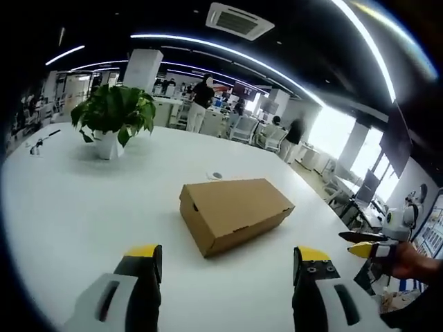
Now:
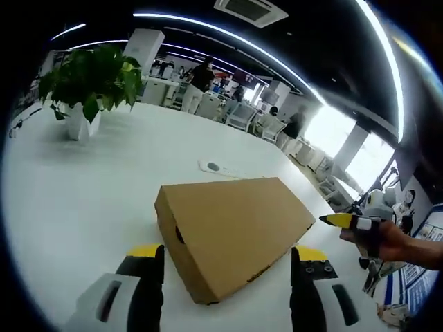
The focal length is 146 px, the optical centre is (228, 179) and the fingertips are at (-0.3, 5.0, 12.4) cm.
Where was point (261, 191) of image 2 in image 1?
[250, 186]
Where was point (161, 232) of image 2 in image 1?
[182, 215]
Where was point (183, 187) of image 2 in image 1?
[199, 185]
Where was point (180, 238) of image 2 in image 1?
[195, 209]
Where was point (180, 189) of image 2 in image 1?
[197, 186]
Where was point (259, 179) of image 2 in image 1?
[250, 180]
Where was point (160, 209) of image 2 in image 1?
[183, 198]
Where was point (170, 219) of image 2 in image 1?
[189, 201]
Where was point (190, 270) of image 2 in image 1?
[202, 229]
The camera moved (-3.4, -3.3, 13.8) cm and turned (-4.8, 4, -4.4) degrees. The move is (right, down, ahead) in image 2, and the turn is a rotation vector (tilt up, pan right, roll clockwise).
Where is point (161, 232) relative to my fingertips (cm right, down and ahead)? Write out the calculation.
In image 1: (182, 215)
Lens distortion: too large to triangulate
Depth by eye ≈ 21.1 cm
Right of the camera ≈ -10.9 cm
Down from the camera ≈ 8.6 cm
Offset = (right, down, depth) − fingertips = (-10.9, 8.6, 21.1) − (-0.3, 5.0, 12.4) = (-10.6, 3.6, 8.7) cm
Between the fingers? no
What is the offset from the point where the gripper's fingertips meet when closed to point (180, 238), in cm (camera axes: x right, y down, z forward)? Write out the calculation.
In image 1: (195, 209)
Lens distortion: too large to triangulate
Depth by eye ≈ 14.5 cm
Right of the camera ≈ -5.3 cm
Down from the camera ≈ 6.5 cm
Offset = (right, down, depth) − fingertips = (-5.3, 6.5, 14.5) − (-0.3, 5.0, 12.4) = (-5.0, 1.5, 2.1) cm
Between the fingers? no
